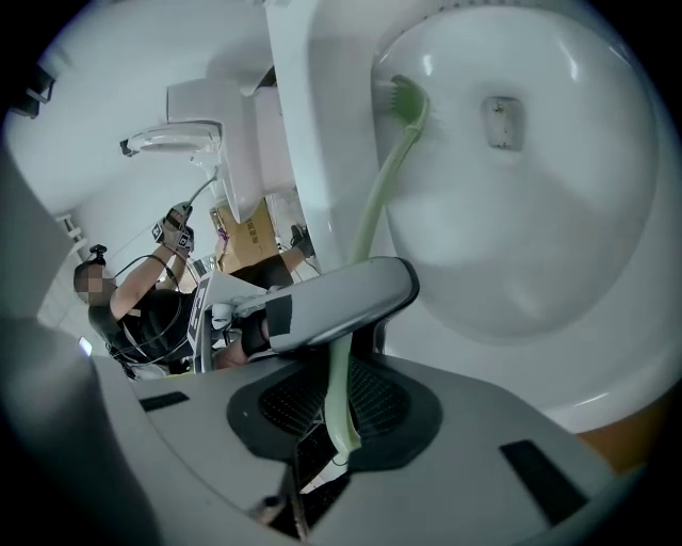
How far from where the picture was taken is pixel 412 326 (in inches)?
7.07

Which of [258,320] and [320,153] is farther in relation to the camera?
[320,153]

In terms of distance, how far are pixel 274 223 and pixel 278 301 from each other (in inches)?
66.26

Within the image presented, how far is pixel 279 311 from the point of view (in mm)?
79

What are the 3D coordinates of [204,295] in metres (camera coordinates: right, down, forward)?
(-0.107, 0.019, 0.104)

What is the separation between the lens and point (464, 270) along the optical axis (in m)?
0.211

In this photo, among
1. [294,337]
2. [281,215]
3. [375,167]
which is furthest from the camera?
[281,215]

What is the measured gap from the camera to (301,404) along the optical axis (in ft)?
0.248

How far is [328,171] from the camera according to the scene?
0.131 meters

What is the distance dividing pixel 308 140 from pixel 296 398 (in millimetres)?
192

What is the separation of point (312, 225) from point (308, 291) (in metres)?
0.112

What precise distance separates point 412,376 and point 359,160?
18.0cm

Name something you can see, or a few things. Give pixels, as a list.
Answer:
- white ceramic toilet bowl [532,224]
- pale green plastic toilet brush [379,203]

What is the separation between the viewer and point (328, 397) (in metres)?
0.097

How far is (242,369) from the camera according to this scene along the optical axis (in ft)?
0.220

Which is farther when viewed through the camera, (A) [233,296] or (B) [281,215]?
(B) [281,215]

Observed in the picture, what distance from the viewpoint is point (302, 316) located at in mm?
75

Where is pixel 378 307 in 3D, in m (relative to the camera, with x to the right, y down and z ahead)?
(0.017, 0.016, 0.068)
